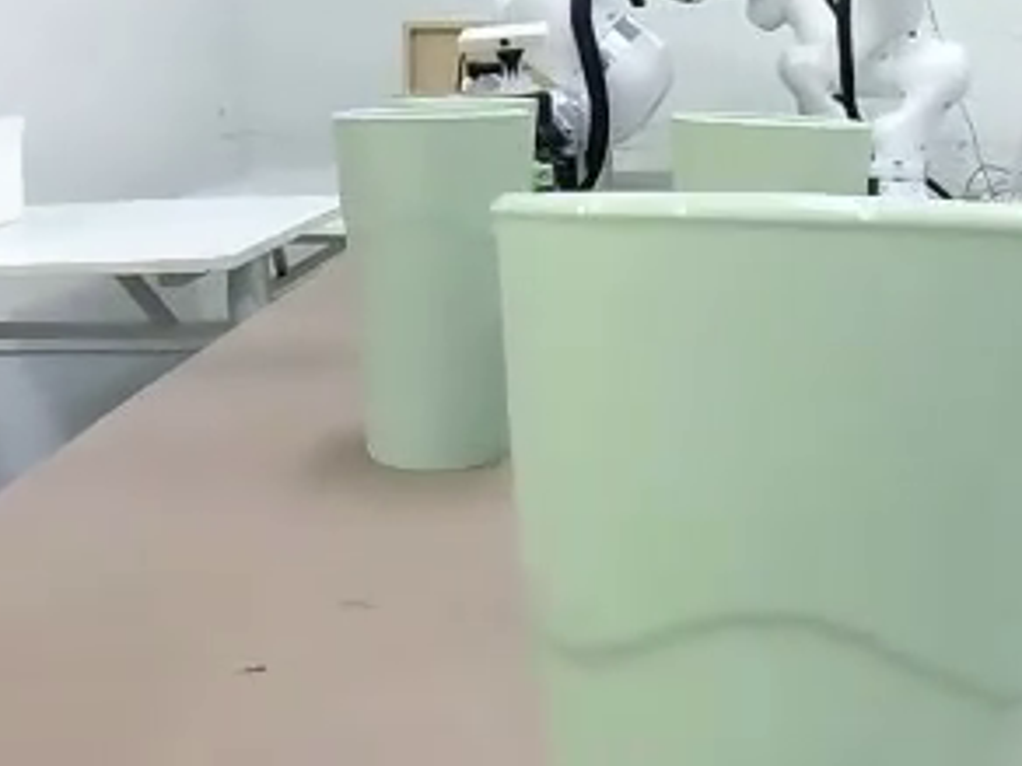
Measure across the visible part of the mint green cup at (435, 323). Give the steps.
Actual size ≈ 16.5 cm
Edges: (435, 99), (435, 470)
Size in pixels = 470 - 99 = 371 px
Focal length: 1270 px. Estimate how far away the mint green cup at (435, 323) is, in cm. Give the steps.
Depth = focal length · actual size / size in pixels = 1270 · 16.5 / 371 = 56.5 cm
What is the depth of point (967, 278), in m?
0.102
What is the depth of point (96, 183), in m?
2.736
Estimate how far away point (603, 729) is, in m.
0.145
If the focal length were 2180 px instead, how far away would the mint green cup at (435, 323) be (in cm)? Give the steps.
Depth = focal length · actual size / size in pixels = 2180 · 16.5 / 371 = 97.0 cm
